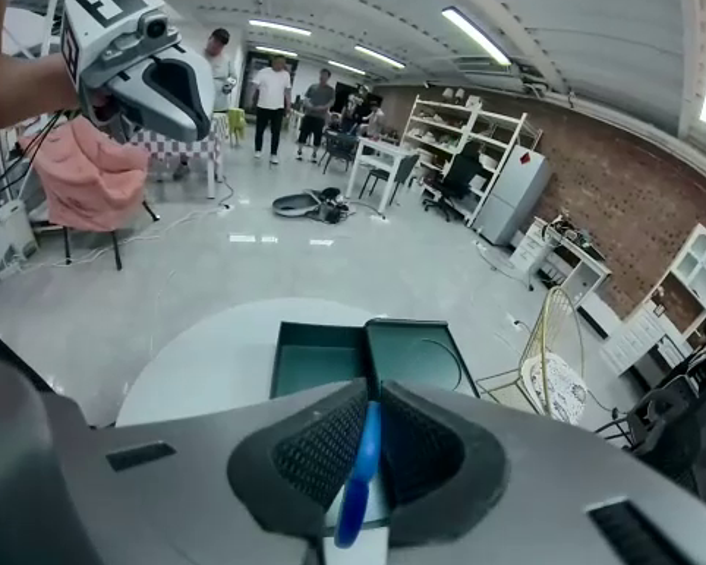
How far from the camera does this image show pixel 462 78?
320.6 centimetres

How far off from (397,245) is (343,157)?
2223 mm

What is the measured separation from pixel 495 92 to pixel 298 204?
4314mm

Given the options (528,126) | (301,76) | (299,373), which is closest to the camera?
(299,373)

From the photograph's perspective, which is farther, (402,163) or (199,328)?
(402,163)

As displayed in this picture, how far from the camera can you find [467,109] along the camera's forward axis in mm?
2960

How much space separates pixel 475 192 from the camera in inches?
121.79

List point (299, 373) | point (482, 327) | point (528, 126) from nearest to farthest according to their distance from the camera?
1. point (299, 373)
2. point (482, 327)
3. point (528, 126)

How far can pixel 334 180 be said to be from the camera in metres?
3.25

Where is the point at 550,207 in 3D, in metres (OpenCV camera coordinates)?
(2.980, -1.134, 2.507)

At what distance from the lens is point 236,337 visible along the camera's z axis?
32.1 cm

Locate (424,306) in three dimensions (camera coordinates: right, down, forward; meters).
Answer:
(0.518, 0.181, 1.563)

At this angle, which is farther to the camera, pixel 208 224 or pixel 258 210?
pixel 258 210

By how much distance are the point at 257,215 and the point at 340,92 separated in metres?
4.33

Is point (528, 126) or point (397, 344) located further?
point (528, 126)

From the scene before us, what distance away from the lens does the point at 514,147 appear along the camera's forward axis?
2.39m

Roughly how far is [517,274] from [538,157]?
1.66 metres

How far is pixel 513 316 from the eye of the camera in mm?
1750

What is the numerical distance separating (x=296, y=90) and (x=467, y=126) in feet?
16.58

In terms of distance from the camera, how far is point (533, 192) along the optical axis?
2474 mm

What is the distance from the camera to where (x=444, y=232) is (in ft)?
9.30

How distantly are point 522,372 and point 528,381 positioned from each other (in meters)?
0.04

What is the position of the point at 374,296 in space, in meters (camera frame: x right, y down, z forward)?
(0.145, 0.097, 1.515)
